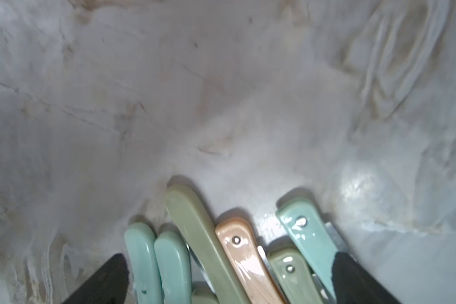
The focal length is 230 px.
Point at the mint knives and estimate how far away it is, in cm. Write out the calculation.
Location: (173, 278)
Endpoints: (162, 287), (192, 283)
Size in the image = sqrt((192 - 162)^2 + (287 - 283)^2) = 30 px
Actual size ≈ 2.2 cm
Depth = focal length * actual size / size in the image = 230 * 2.2 / 30 = 16.9 cm
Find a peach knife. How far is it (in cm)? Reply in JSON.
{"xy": [252, 275], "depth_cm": 14.8}
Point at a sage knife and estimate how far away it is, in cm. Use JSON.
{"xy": [209, 257], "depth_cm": 15.3}
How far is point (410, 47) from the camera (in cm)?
11.4
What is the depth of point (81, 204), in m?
0.183
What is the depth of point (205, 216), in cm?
15.2
